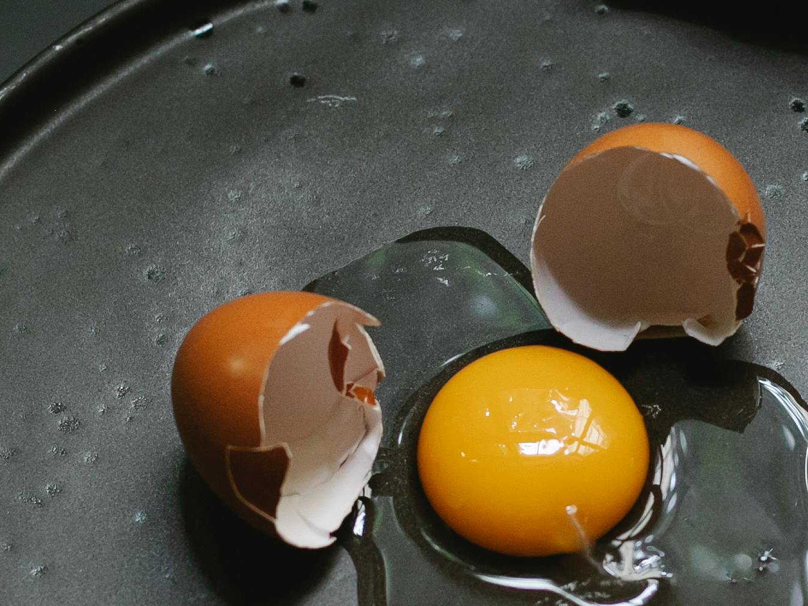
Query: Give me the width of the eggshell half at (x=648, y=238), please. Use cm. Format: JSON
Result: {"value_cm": 4.3}
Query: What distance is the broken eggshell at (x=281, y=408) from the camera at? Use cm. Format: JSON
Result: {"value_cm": 47.9}
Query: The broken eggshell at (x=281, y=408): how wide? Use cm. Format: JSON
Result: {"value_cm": 4.7}
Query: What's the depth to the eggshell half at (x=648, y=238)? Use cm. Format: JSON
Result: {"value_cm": 50.8}
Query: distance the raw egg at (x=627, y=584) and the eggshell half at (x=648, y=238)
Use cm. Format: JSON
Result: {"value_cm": 6.6}
